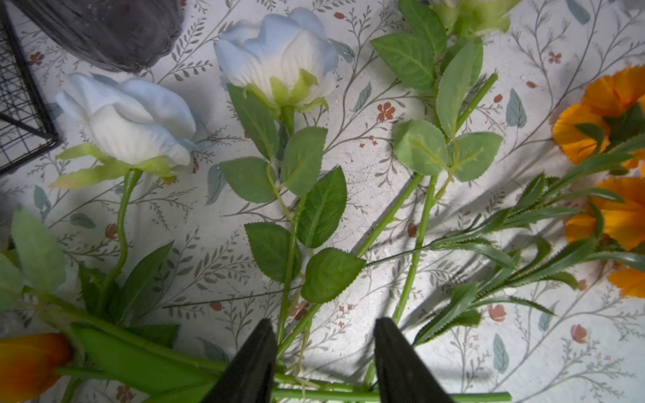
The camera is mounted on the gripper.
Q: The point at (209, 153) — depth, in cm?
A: Looks like 19 cm.
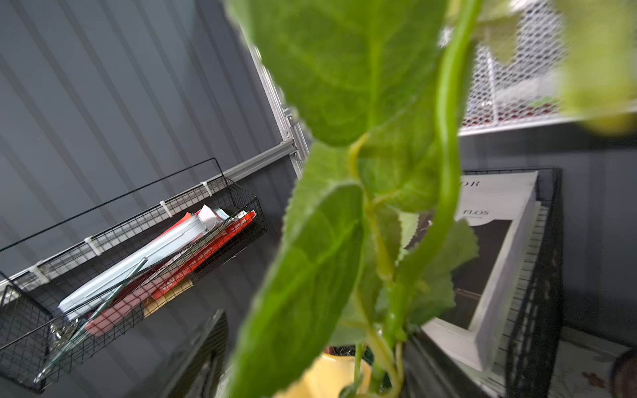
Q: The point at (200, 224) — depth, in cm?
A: Looks like 37 cm.
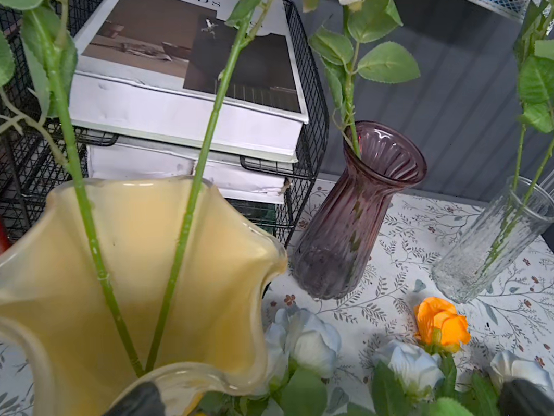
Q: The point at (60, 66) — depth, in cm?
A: Looks like 20 cm.
